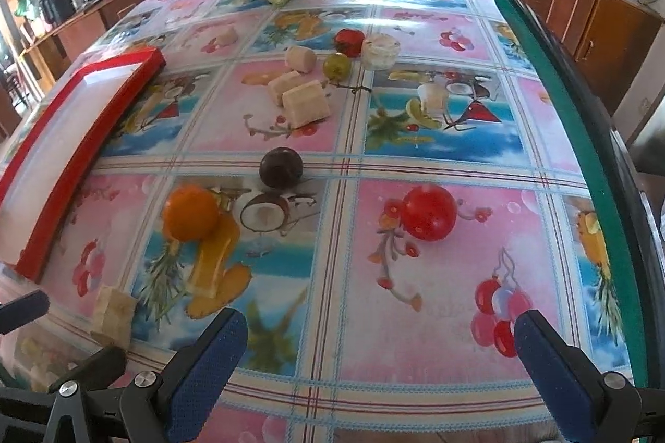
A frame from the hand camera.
- If the robot kept only the left half of the image, would the round orange citrus fruit at <191, 212> still be visible?
- Yes.
- If the wrist rolled 180 degrees so the camera is upside down, would the round orange citrus fruit at <191, 212> show up to the left or right of the red fruit at <428, 212>?
- Right.
